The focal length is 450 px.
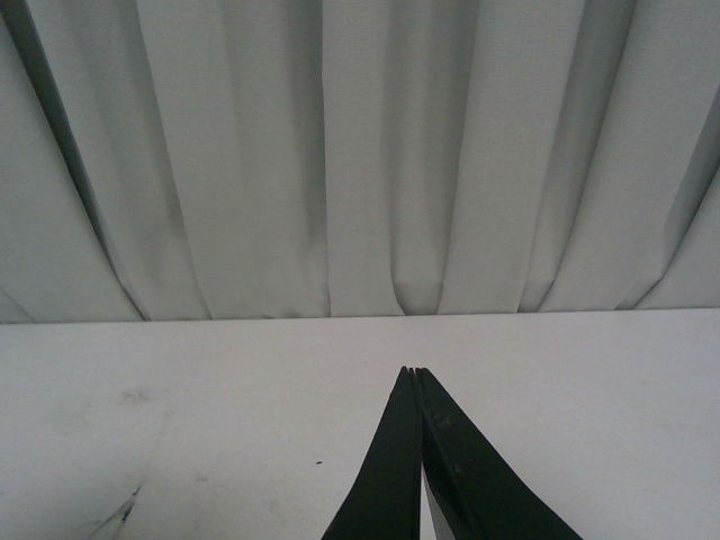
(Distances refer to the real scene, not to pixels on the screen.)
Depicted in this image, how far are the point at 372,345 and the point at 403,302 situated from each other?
0.221ft

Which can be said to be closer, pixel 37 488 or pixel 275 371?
pixel 37 488

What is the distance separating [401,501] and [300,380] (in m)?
0.42

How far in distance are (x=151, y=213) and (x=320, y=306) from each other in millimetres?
213

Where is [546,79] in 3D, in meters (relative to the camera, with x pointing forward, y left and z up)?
(0.369, -0.154, 0.163)

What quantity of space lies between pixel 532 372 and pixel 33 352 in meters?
0.56

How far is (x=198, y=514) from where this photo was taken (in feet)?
1.13

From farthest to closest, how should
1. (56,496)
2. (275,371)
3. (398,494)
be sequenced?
1. (275,371)
2. (56,496)
3. (398,494)

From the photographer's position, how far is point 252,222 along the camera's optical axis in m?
0.46

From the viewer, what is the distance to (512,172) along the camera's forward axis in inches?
16.47

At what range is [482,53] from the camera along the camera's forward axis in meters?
0.36

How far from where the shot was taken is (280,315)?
0.55 metres

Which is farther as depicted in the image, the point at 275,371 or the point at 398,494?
the point at 275,371

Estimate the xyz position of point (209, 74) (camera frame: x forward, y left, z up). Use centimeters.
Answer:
(36.8, 12.5, 16.6)

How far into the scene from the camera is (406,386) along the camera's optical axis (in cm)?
9.0

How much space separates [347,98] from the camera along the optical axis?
377 millimetres

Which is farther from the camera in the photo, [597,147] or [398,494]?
[597,147]

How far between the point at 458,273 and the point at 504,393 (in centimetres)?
13.6

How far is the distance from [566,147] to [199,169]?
1.141 feet

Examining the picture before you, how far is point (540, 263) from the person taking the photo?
0.51 metres

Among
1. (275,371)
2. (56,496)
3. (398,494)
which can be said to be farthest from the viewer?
(275,371)

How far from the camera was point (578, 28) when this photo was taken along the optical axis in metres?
0.35

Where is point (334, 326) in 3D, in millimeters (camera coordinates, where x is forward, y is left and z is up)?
(544, 31, -62)
